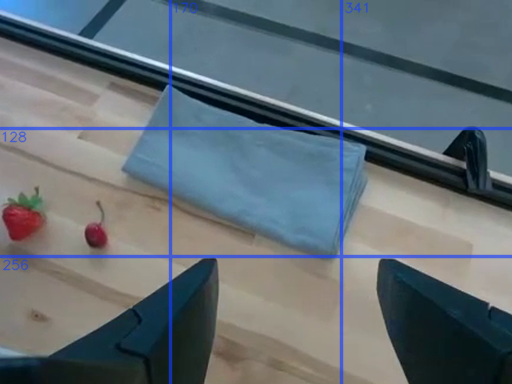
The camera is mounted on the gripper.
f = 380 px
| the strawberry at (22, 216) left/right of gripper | left |
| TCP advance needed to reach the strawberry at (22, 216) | 9.4 inches |
